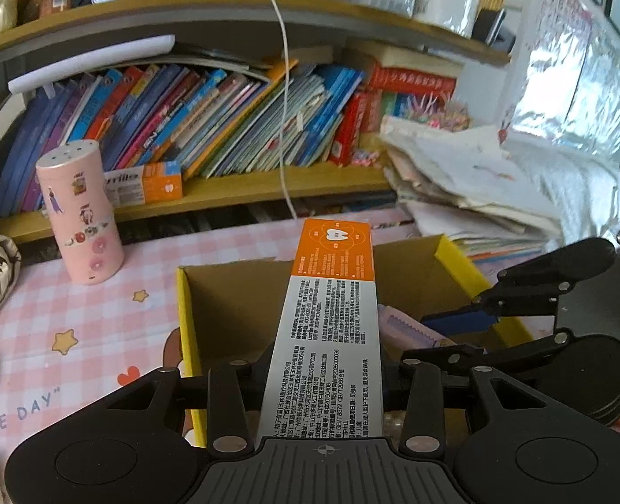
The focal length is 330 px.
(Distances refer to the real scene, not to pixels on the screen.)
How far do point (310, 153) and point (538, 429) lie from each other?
1.832 feet

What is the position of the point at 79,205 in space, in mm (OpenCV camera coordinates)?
(-255, -54, 296)

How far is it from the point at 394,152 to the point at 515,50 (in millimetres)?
358

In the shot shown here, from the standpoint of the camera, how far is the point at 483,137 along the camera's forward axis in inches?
22.42

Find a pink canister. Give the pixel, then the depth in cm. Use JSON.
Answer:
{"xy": [80, 224], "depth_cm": 30.7}

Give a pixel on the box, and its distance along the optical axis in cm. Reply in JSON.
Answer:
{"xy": [186, 317], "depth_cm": 19.8}

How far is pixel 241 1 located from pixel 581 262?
43.5cm

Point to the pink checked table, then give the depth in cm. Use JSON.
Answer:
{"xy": [84, 317], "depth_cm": 31.4}

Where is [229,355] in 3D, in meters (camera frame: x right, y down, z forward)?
(-0.079, 0.100, 0.304)

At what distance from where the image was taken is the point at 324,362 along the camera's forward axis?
0.107m

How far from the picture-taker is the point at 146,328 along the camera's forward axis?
1.046 feet

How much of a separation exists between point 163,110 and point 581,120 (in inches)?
69.94

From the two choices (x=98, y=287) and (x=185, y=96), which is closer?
(x=98, y=287)

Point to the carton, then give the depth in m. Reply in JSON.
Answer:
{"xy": [327, 339], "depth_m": 0.115}

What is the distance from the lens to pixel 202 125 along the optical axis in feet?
1.501

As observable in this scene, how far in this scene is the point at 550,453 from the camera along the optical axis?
1.71 inches

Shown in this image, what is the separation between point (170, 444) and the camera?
0.182ft

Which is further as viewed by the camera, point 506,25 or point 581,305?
point 506,25

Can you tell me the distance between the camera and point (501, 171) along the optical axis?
52.6 centimetres

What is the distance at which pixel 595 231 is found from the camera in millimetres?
1087

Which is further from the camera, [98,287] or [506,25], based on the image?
[506,25]
